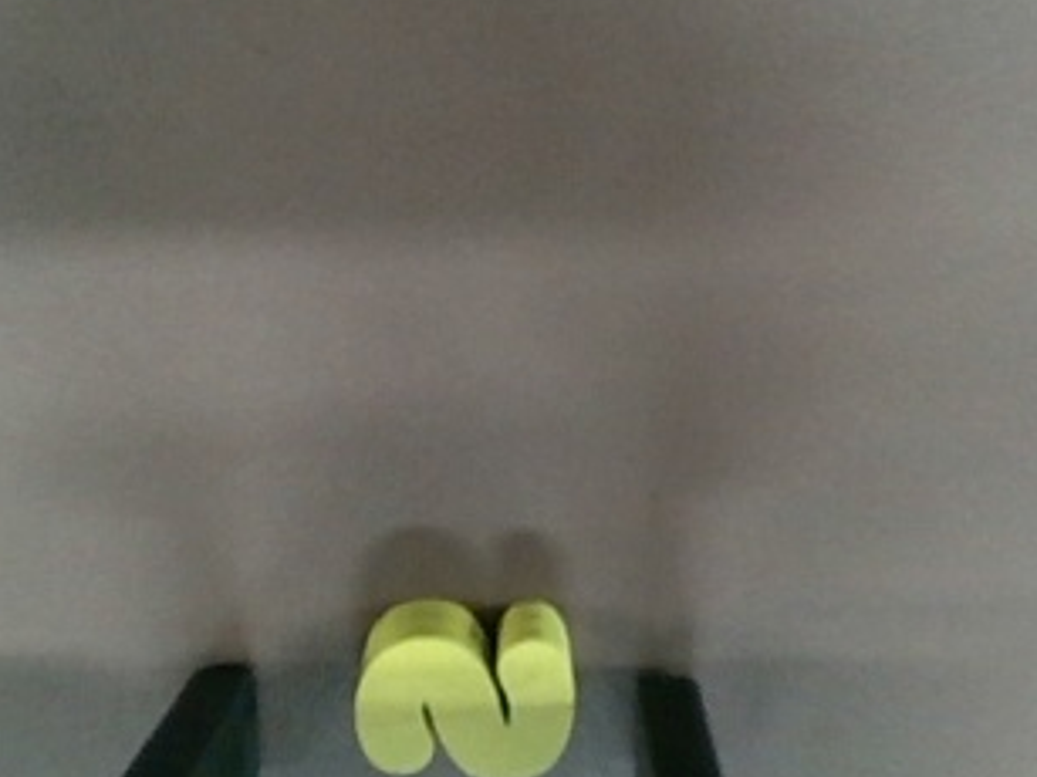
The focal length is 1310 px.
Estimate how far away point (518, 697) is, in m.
0.146
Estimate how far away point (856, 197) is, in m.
0.136
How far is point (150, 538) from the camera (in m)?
0.146
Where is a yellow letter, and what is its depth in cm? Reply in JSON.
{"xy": [430, 690], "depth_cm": 14.5}
